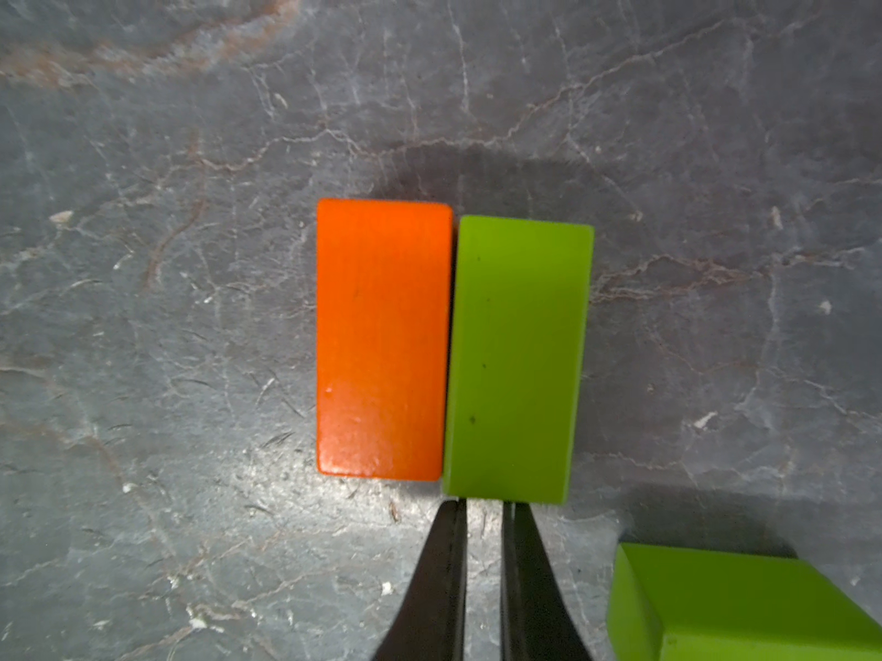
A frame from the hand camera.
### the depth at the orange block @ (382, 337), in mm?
85 mm

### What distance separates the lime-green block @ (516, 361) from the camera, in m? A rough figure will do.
0.08 m

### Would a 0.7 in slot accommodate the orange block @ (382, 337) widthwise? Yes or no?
no

